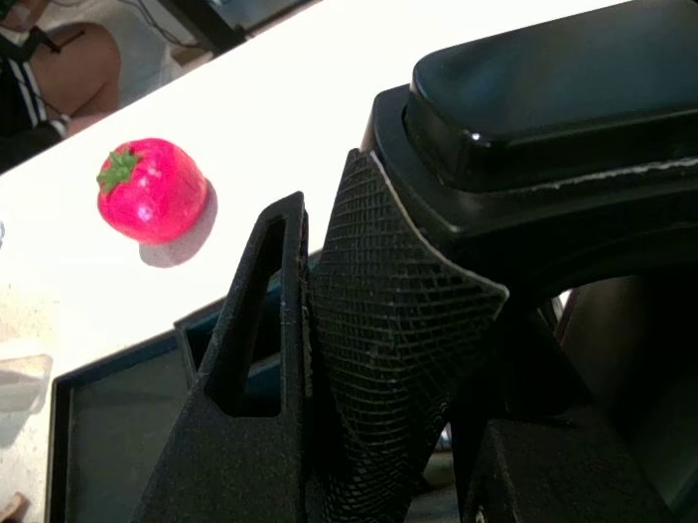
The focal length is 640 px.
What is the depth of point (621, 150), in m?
0.074
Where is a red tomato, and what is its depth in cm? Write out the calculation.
Position in the image: (152, 196)
Opposite edges: (105, 161), (196, 219)
Apparent size = √((196 − 105)² + (219 − 161)²) = 108 px
Real size ≈ 7.8 cm
Distance = focal length × real size ÷ apparent size = 640 × 7.8 ÷ 108 = 46.2 cm
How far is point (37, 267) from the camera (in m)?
0.571
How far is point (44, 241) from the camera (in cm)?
58.3
